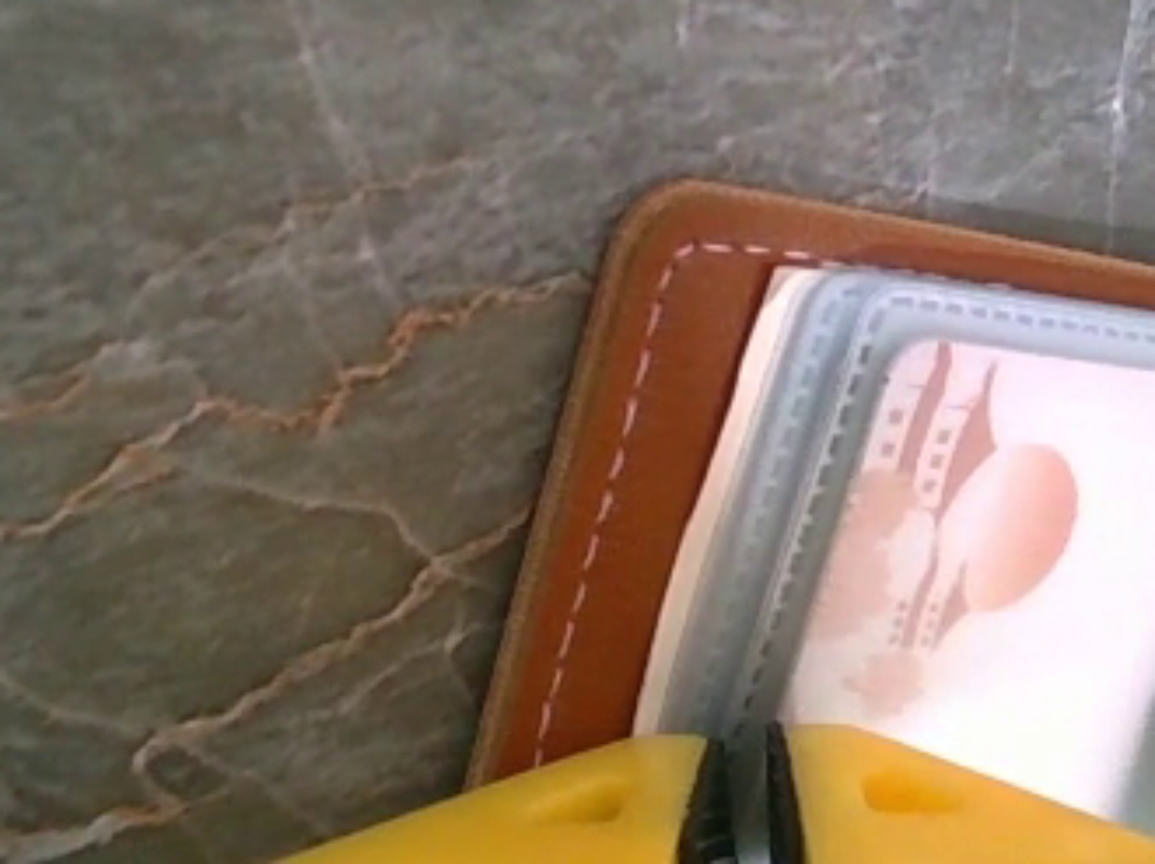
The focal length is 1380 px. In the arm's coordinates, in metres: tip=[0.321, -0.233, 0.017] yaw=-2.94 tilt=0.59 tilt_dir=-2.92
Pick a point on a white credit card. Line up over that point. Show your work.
White credit card: at (1086, 522)
Spot straight below the gripper: (735, 789)
Gap right in the image: about 0.031 m
Gap up in the image: about 0.011 m
Image right, in the arm's axes = (cos(yaw), sin(yaw)) = (cos(-2.94), sin(-2.94)) = (-0.980, -0.200)
Image up, in the arm's axes = (-sin(yaw), cos(yaw)) = (0.200, -0.980)
Move = gap right * image right + gap up * image up = 0.031 * (-0.980, -0.200) + 0.011 * (0.200, -0.980) = (-0.028, -0.017) m
Target = tip + move = (0.321, -0.233) + (-0.028, -0.017) = (0.293, -0.250) m
Length of the move = sqrt((-0.028)^2 + (-0.017)^2) = 0.033 m
Lined up already (within 0.02 m)? 0.033 >= 0.02, so no
